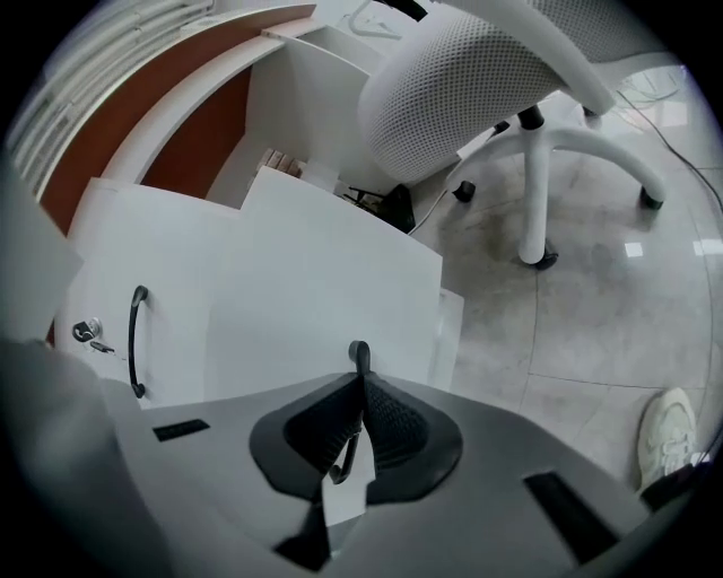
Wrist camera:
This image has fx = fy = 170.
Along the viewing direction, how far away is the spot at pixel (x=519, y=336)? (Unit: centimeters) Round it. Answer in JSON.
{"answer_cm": 28}
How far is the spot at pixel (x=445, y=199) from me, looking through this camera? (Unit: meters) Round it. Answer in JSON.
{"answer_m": 0.51}
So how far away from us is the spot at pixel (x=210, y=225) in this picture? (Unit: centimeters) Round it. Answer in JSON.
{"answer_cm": 13}
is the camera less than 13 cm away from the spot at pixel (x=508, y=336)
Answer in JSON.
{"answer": false}
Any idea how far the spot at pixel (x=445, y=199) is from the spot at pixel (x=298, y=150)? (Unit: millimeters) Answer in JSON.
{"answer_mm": 593}
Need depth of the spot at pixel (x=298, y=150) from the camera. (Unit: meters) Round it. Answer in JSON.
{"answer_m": 0.55}
